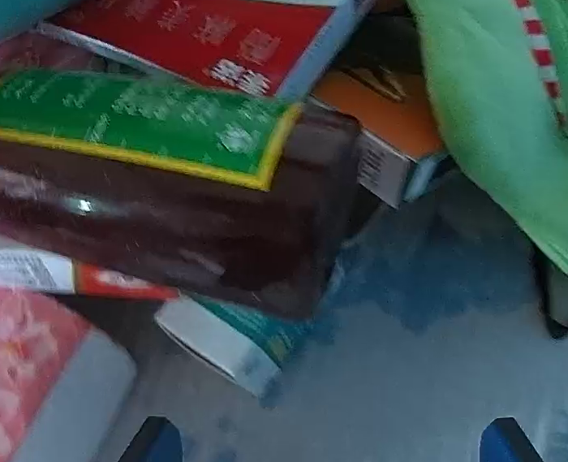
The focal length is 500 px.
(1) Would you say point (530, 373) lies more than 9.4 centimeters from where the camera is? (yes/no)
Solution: yes
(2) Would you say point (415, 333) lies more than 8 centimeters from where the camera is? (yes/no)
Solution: yes
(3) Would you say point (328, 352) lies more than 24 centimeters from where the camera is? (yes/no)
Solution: no
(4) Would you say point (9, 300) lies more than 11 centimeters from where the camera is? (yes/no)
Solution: yes
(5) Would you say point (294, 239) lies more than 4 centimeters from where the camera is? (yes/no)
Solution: yes
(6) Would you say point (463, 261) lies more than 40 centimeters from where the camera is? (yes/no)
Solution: no
